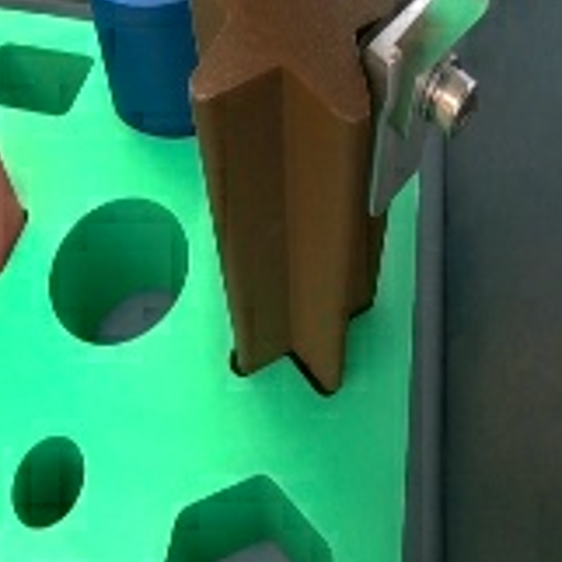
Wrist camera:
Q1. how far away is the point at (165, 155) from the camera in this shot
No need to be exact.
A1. Around 238 mm.

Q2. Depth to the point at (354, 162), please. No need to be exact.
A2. Around 117 mm.

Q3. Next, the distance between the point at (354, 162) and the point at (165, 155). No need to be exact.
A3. Around 140 mm.

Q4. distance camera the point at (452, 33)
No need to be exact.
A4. Around 106 mm.

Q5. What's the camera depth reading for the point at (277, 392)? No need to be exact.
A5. Around 189 mm.

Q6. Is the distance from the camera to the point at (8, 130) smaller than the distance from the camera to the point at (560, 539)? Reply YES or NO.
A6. NO.

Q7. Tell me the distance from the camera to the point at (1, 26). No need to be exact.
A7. Around 283 mm.

